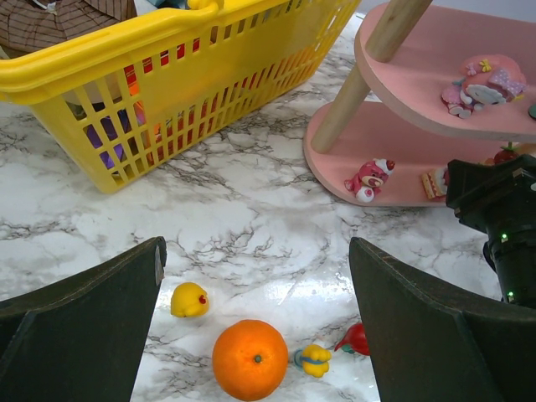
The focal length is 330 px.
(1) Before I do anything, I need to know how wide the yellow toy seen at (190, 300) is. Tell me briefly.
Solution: The yellow toy seen at (190, 300) is roughly 3.8 centimeters across.
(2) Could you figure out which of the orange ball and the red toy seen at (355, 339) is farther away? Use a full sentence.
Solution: Between the orange ball and the red toy seen at (355, 339), the one lying at greater depth is the red toy.
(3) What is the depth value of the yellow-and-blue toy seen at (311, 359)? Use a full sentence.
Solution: Measured from the camera, the yellow-and-blue toy seen at (311, 359) is 33.4 centimeters away.
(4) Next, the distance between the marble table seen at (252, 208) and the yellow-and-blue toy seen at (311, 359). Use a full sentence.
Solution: Between the marble table and the yellow-and-blue toy seen at (311, 359), the distance is 19.7 centimeters.
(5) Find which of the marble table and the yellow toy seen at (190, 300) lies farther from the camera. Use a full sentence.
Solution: Of the marble table and the yellow toy seen at (190, 300), the one sitting further away is the marble table.
